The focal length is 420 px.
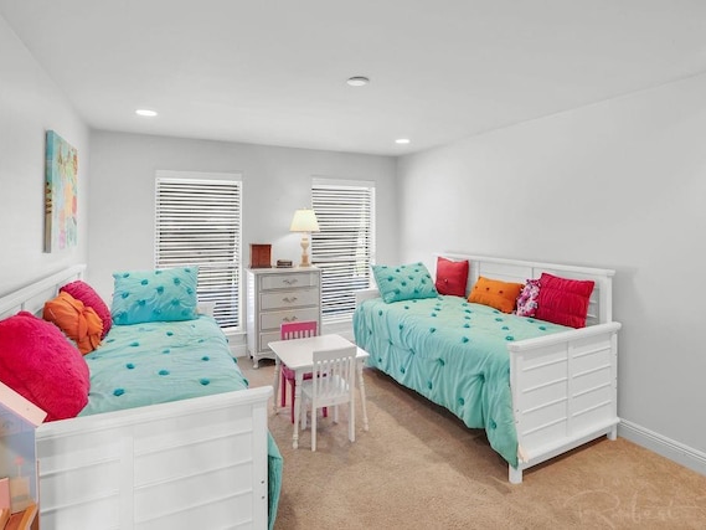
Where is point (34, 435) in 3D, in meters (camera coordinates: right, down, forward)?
(-0.90, 0.48, 1.18)

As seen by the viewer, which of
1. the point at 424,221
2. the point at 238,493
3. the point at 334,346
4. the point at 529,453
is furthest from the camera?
the point at 424,221

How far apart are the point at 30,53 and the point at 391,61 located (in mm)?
2006

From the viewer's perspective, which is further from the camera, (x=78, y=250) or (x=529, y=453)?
(x=78, y=250)

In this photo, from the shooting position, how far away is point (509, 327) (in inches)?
125

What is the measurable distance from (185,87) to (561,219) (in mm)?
3070

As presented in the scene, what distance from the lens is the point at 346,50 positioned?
2261mm

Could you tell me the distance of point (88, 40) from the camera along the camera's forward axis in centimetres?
215

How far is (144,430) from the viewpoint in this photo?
1.43 m

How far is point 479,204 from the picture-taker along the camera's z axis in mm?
4354

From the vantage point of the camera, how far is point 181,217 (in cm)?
454

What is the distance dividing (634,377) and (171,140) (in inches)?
183

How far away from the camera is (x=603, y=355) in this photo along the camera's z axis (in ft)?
9.65

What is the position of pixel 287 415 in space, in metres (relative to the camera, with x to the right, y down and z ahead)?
(-0.53, 1.20, 3.34)

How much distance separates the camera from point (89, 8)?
1.84 m

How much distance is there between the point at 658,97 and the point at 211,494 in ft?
11.4

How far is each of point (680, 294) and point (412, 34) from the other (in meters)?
2.36

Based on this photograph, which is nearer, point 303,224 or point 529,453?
point 529,453

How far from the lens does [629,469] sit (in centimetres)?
264

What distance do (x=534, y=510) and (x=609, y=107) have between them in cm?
277

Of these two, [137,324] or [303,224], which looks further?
[303,224]

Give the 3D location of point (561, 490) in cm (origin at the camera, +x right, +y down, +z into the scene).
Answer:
(119, 129, 240)

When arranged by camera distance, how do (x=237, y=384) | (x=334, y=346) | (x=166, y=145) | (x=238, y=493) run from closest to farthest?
(x=238, y=493)
(x=237, y=384)
(x=334, y=346)
(x=166, y=145)
